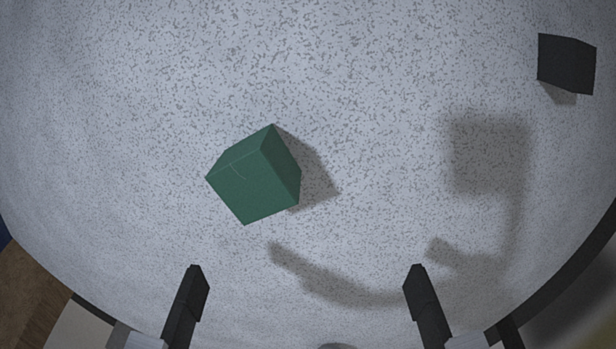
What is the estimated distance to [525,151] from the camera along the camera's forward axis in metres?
0.113

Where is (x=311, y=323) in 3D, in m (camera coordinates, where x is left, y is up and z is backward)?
(-0.003, -0.149, -0.212)

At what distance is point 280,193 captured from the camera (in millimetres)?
97

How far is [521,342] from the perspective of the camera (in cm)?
78.9

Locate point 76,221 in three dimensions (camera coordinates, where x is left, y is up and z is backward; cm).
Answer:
(22.9, -4.6, -15.9)

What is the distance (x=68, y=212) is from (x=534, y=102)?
38.8cm

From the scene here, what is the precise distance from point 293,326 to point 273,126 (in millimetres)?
208

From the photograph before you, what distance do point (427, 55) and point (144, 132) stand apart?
15.2cm

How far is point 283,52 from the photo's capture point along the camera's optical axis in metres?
0.096

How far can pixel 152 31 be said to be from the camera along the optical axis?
0.286 feet

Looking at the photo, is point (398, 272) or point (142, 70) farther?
point (398, 272)

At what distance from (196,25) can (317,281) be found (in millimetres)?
182

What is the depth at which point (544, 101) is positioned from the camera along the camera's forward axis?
95 millimetres

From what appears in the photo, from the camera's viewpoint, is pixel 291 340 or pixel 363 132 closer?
pixel 363 132

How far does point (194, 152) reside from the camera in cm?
12.1

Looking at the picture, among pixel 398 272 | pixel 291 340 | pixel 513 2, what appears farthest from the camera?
pixel 291 340

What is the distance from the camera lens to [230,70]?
0.099 metres

